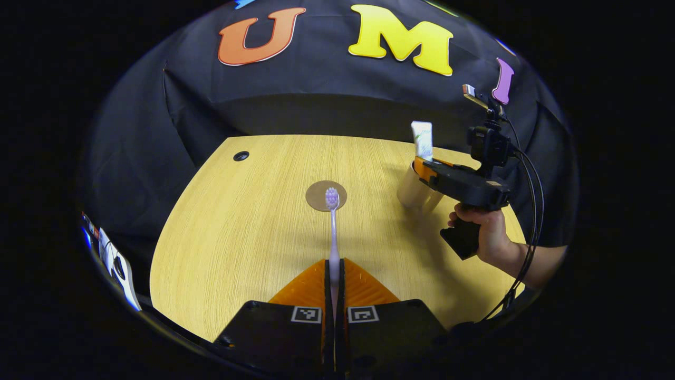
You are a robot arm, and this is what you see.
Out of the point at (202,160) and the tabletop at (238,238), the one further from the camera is the point at (202,160).
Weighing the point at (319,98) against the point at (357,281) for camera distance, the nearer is the point at (357,281).
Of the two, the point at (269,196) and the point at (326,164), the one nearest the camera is the point at (269,196).
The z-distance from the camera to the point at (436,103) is 458 mm.
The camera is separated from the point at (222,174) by 425 mm.
